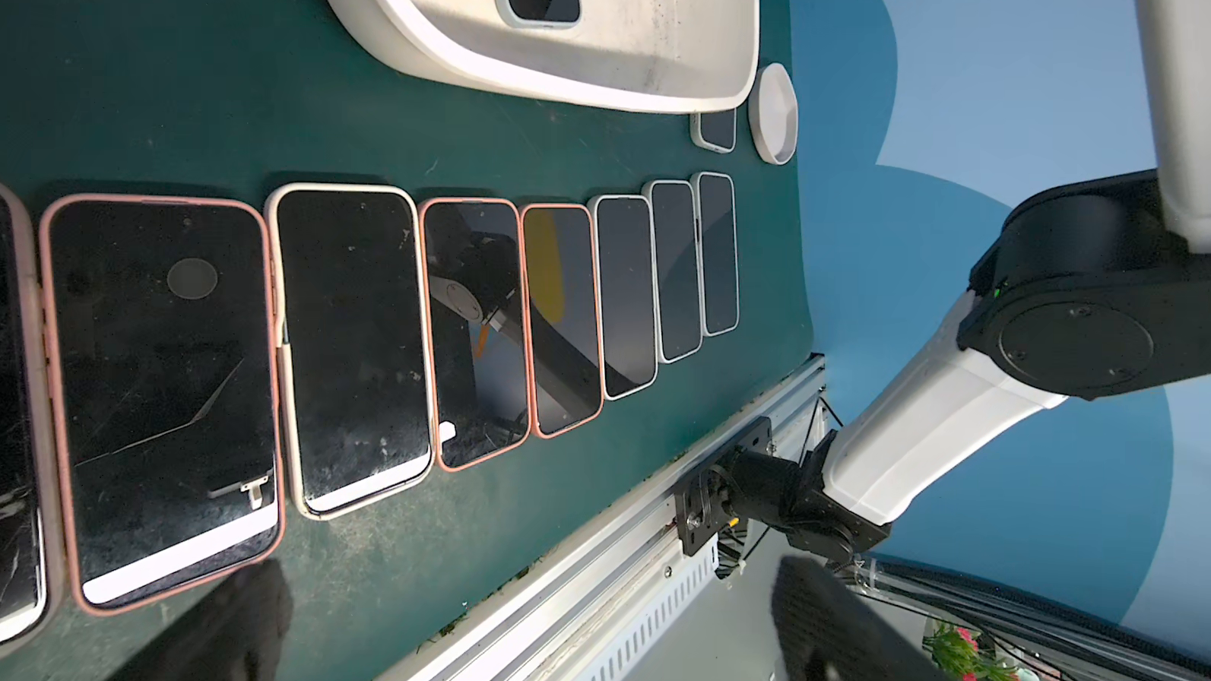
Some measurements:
Physically, the pink phone at (483, 419) is about 6 inches in length.
